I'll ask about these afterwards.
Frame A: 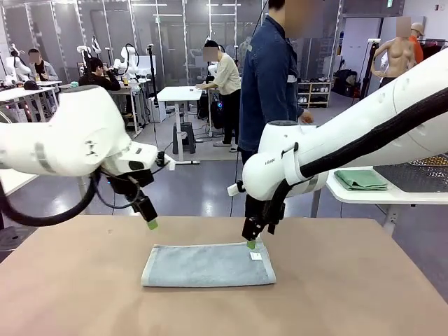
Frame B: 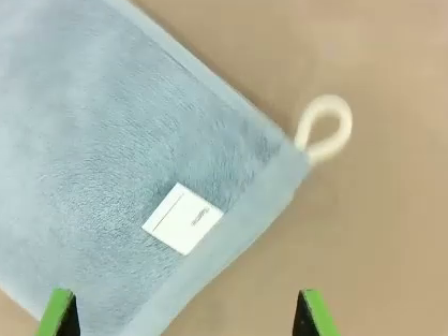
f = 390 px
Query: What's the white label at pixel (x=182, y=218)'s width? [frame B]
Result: 0.030 meters.
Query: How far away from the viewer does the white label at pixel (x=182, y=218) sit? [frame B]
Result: 0.211 meters.
